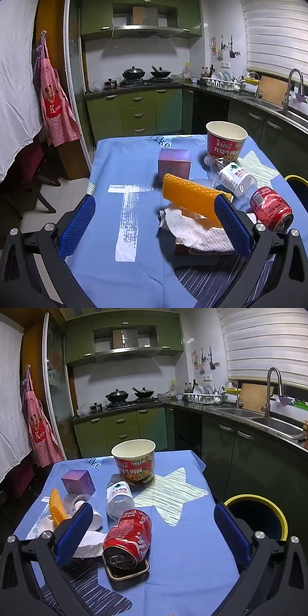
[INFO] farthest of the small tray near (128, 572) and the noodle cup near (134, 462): the noodle cup
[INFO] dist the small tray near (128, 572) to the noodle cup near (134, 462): 10.9 inches
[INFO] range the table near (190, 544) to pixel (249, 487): 30.5 inches
